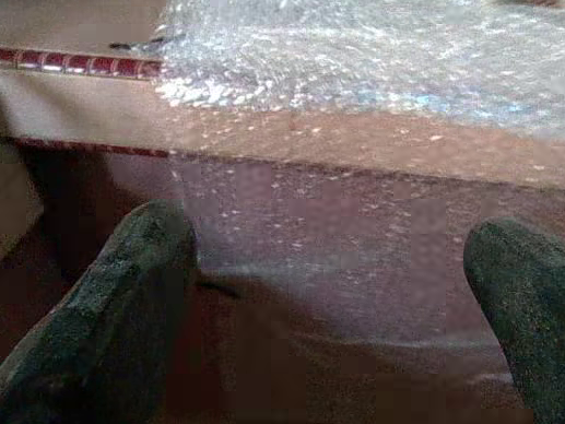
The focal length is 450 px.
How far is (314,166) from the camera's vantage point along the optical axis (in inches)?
12.93

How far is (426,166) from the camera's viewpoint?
0.304 meters

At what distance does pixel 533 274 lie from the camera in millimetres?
75

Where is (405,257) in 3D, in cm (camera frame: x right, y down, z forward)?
(10.9, 4.0, 38.6)

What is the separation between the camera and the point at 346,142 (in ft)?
0.999

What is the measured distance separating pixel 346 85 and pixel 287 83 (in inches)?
1.55

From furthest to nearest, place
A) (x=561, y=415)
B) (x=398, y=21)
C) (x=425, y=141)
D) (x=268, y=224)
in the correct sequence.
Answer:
(x=268, y=224) → (x=398, y=21) → (x=425, y=141) → (x=561, y=415)

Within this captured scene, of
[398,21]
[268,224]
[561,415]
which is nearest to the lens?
[561,415]

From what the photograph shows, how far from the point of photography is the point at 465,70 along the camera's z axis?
0.298m

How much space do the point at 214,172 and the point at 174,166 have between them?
0.124 feet

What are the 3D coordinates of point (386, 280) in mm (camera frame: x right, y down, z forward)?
(97, 64, 411)

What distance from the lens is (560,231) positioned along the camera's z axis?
1.074ft

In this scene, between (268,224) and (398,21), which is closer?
(398,21)

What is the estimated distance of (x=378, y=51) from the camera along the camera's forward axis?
0.315 m

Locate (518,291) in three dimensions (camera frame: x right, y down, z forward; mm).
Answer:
(43, 15, 79)

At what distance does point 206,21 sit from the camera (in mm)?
346

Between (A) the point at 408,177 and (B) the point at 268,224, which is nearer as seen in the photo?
(A) the point at 408,177

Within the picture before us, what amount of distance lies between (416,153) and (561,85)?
0.105m

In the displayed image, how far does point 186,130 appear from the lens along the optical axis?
33.6 cm

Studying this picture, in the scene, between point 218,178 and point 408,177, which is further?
point 218,178

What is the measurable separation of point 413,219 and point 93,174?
0.958ft

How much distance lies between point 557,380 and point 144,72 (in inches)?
12.88

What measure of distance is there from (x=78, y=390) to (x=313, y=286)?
1.287 feet
